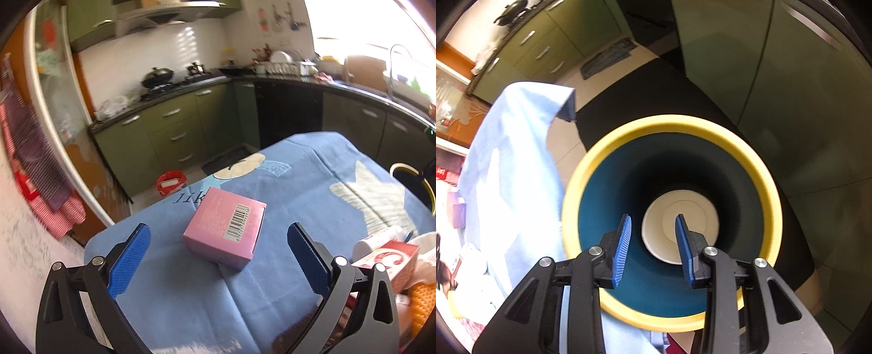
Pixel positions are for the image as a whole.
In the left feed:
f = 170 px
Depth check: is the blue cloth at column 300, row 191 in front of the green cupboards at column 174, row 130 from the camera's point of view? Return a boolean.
True
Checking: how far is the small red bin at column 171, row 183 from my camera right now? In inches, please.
48.5 in.
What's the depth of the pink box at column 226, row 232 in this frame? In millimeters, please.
177 mm.
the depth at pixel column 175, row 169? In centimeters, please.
149.5 cm.
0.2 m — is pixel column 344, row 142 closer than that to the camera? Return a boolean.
False
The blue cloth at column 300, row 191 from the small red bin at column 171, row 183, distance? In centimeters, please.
107.7 cm.
